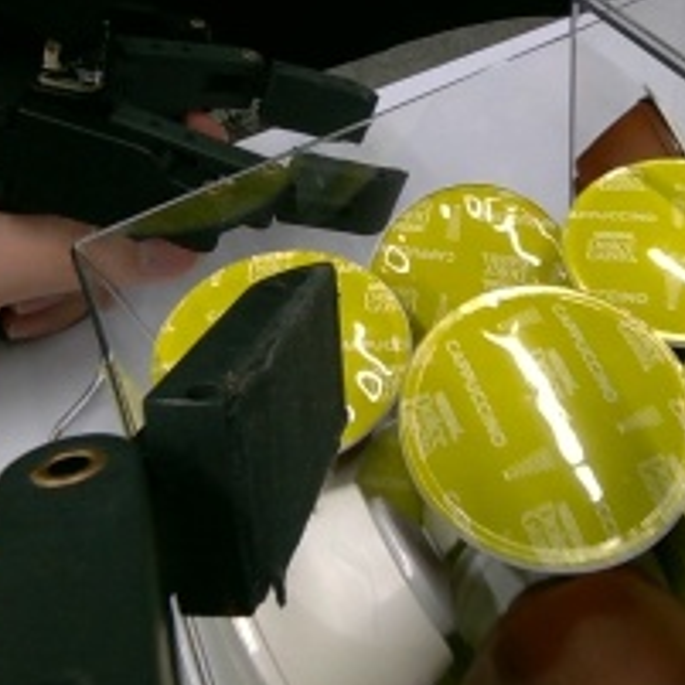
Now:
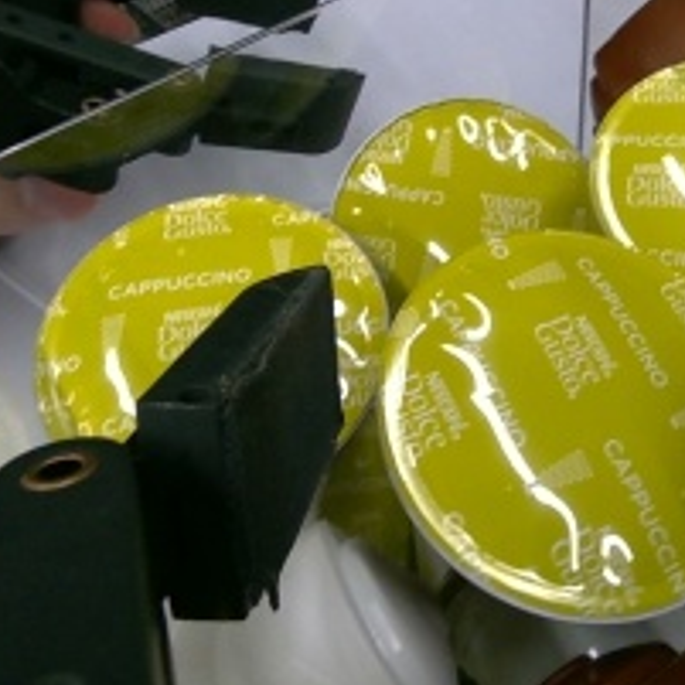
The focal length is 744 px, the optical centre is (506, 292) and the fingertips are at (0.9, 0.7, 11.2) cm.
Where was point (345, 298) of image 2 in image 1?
[376, 325]
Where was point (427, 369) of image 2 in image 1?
[435, 390]
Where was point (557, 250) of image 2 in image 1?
[537, 298]
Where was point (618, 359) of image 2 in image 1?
[579, 381]
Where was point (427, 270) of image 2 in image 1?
[440, 313]
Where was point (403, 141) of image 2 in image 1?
[425, 215]
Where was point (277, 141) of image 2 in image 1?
[335, 221]
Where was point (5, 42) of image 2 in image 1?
[151, 139]
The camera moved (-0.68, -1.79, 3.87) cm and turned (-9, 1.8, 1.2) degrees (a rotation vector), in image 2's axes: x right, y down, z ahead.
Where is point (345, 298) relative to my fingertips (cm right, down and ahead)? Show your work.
Match in image 1: (376, 325)
Lens distortion: small
Corrected for the turn = (376, 325) rotated by (9, -1.8, -1.2) degrees = (350, 211)
Parallax in y = 211 - 298 = -87 px
Pixels from centre = 211 - 292 = -81 px
Depth = (focal length × move down - pixels from centre × move ahead) / parallax = (744 × (-1.79) - (-81) × 3.87) / (-87) = (-1331.76 - (-313.47)) / (-87) = -1018.29 / (-87) = 11.7 cm
Right of the camera = (x - centre x) × depth / focal length = (345 - 506) × 11.7 / 744 = -2.5 cm
Down from the camera = (y - centre y) × depth / focal length = (298 - 292) × 11.7 / 744 = 0.1 cm
From the fingertips = (right, down, depth) - fingertips = (-2.5, 0.1, 11.7) - (0.9, 0.7, 11.2) = (-3.4, -0.6, 0.5) cm
Would the fingertips close on that exact spot? maybe
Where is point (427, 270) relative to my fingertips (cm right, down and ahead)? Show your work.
Match in image 1: (440, 313)
Lens distortion: small
Corrected for the turn = (440, 313) rotated by (9, -1.8, -1.2) degrees = (415, 197)
Parallax in y = 197 - 270 = -73 px
Pixels from centre = 197 - 292 = -95 px
Depth = (focal length × move down - pixels from centre × move ahead) / parallax = (744 × (-1.79) - (-95) × 3.87) / (-73) = (-1331.76 - (-367.65)) / (-73) = -964.11 / (-73) = 13.2 cm
Right of the camera = (x - centre x) × depth / focal length = (427 - 506) × 13.2 / 744 = -1.4 cm
Down from the camera = (y - centre y) × depth / focal length = (270 - 292) × 13.2 / 744 = -0.4 cm
From the fingertips = (right, down, depth) - fingertips = (-1.4, -0.4, 13.2) - (0.9, 0.7, 11.2) = (-2.3, -1.1, 2.0) cm
Would the fingertips close on that exact spot? no
